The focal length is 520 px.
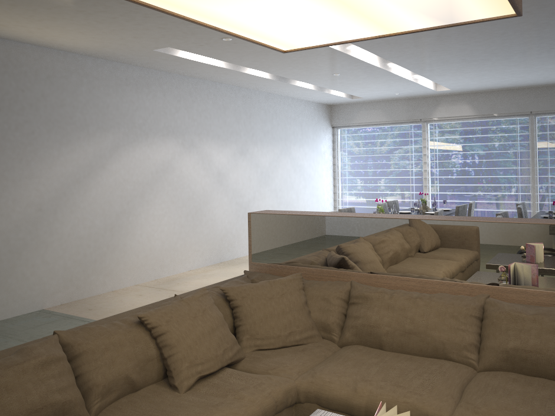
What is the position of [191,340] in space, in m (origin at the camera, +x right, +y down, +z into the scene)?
(-0.37, 0.57, 2.30)

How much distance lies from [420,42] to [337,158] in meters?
5.32

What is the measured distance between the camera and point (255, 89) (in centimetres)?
783

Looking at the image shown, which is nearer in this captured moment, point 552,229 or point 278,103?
point 552,229

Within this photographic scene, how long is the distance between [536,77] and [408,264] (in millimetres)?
5652

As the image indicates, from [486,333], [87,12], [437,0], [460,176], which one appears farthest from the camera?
[460,176]

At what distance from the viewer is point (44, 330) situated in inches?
172

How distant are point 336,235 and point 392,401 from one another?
116cm

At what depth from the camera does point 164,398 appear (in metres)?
2.13

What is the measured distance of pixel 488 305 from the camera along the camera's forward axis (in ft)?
8.13

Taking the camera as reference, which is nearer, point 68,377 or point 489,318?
point 68,377

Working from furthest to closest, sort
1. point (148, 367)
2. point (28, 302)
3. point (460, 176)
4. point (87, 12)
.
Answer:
point (460, 176), point (28, 302), point (87, 12), point (148, 367)

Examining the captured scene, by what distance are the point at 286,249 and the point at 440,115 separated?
6640mm

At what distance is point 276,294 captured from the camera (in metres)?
2.77

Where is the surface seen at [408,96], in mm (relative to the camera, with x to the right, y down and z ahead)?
(2300, -1951, 9017)

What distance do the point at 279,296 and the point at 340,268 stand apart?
0.51 m

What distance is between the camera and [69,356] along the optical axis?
2.06m

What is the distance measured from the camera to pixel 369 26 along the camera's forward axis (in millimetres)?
2221

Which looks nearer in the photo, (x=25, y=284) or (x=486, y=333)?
(x=486, y=333)

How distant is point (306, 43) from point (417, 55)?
353 centimetres

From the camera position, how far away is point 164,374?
2.29 metres

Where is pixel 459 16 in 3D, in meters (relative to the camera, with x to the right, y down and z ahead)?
(0.75, -0.79, 2.09)

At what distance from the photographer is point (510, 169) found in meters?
8.66
